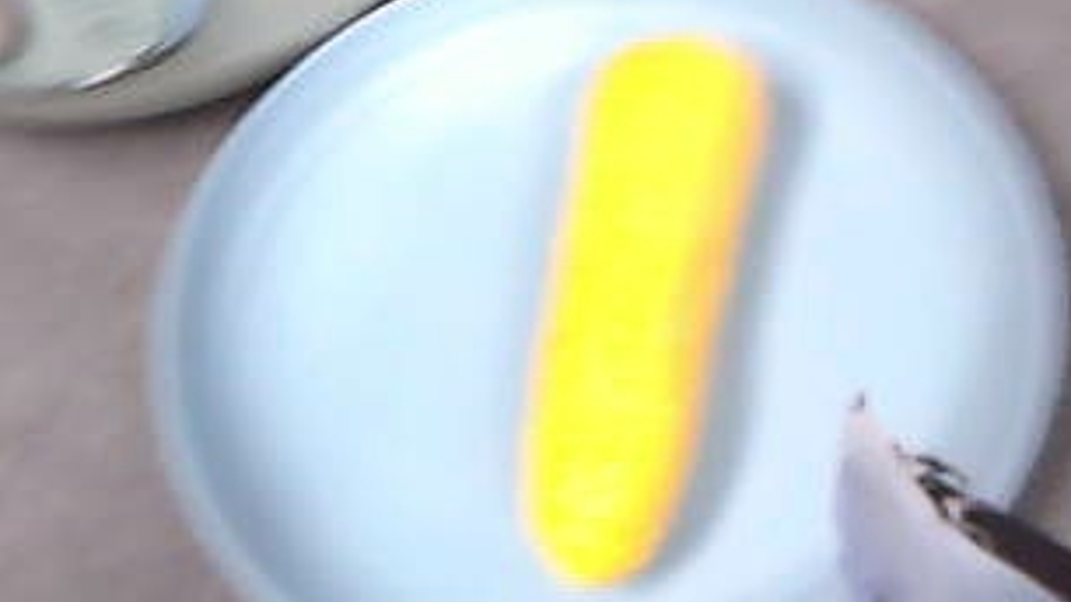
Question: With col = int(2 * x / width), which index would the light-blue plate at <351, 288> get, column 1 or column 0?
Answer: Column 0.

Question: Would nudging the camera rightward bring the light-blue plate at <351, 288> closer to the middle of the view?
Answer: No.

